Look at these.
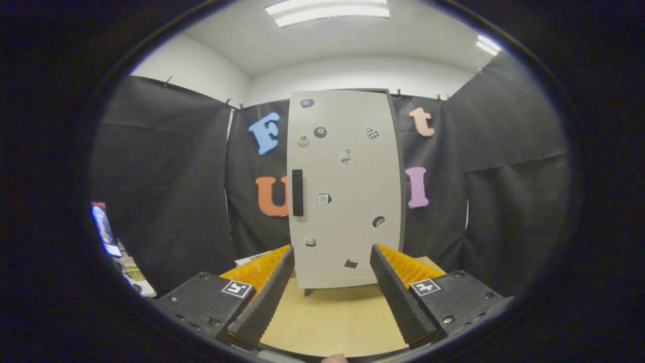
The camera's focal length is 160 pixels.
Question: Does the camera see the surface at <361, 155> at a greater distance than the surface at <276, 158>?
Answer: No

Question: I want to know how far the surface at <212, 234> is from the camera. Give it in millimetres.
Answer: 907

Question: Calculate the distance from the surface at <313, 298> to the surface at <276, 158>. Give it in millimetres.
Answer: 1020

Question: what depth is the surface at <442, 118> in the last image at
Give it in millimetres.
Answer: 907

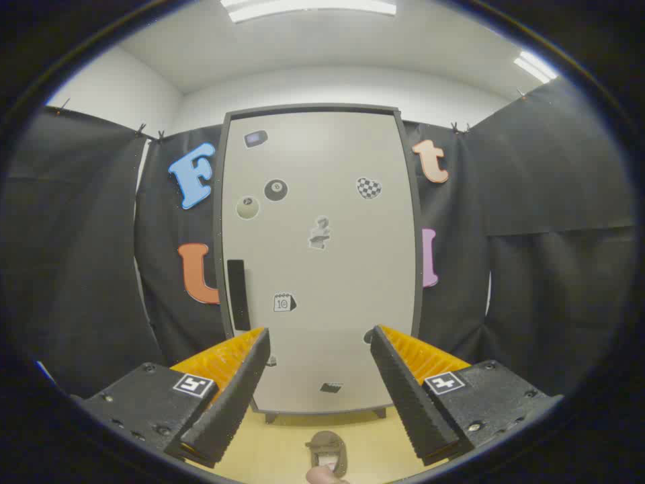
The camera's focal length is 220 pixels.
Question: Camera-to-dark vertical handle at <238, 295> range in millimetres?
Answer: 395

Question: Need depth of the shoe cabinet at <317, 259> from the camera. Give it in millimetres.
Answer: 412

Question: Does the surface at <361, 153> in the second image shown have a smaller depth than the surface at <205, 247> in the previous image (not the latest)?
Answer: Yes

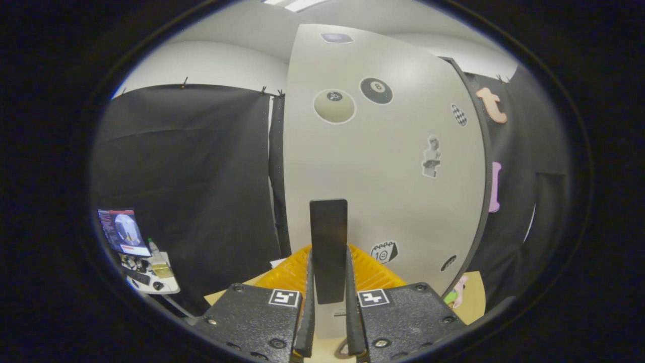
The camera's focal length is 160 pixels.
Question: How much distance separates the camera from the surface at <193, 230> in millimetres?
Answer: 721

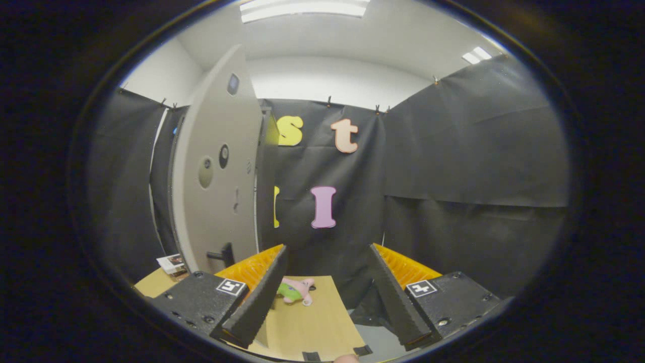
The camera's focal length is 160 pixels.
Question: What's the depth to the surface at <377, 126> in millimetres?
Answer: 1044

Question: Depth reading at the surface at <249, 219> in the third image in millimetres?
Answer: 1006

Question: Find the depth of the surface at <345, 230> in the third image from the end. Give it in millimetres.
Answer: 414

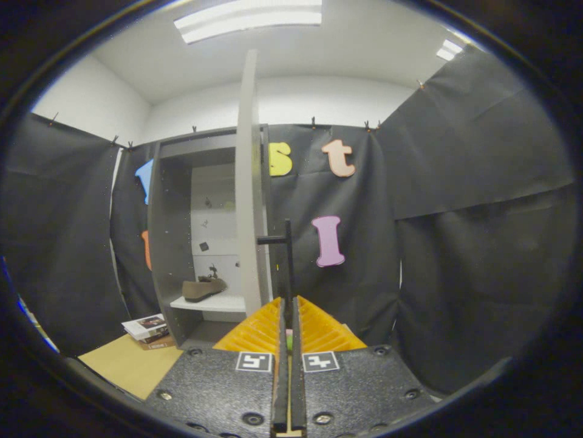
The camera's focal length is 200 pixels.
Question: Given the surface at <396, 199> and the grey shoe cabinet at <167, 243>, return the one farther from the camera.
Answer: surface at <396, 199>

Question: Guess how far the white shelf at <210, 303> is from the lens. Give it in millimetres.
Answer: 570

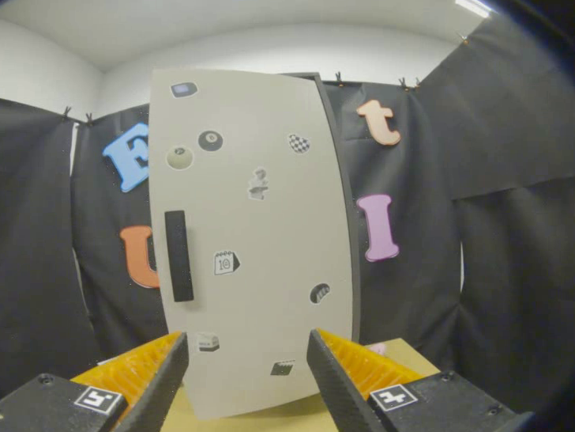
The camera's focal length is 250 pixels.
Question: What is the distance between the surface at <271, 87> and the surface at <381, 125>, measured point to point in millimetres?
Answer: 768

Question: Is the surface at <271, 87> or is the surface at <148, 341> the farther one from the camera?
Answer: surface at <148, 341>

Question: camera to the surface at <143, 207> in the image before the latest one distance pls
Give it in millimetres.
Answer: 958

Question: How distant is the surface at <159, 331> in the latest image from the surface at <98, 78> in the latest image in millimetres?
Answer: 2290

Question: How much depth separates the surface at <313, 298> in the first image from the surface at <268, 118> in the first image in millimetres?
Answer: 579

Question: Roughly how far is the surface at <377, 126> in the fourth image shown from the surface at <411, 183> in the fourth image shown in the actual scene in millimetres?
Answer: 536

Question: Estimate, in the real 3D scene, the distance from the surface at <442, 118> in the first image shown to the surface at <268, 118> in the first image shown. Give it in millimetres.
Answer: 1378

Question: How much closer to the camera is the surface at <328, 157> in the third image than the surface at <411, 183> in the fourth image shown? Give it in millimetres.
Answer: 615

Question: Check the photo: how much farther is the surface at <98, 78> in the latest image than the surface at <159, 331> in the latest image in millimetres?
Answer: 507

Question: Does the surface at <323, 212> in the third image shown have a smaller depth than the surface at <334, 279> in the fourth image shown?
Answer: Yes

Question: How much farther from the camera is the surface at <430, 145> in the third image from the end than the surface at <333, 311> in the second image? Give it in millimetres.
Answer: 241

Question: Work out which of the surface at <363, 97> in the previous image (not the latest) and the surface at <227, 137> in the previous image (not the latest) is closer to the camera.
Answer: surface at <227, 137> in the previous image (not the latest)

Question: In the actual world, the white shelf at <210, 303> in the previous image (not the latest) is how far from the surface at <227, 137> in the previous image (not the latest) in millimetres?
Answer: 634

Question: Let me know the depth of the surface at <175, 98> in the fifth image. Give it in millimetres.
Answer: 1468

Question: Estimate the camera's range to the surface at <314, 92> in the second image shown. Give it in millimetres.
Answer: 1167

